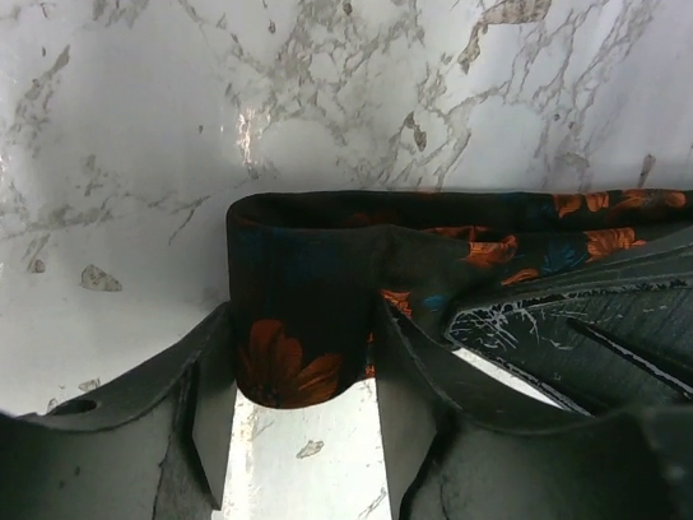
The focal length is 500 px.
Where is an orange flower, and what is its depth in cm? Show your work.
Location: (271, 377)
Endpoints: (240, 346), (330, 397)
Size in pixels = √((330 − 240)² + (397 − 346)²) = 103 px
Physical size ≈ 3.0 cm
Depth = focal length × physical size / size in pixels = 500 × 3.0 / 103 = 14.6 cm
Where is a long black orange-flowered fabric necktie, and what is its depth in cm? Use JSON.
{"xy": [314, 256], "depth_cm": 12.5}
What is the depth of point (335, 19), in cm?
13.2
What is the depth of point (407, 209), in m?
0.16
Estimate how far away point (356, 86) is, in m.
0.14
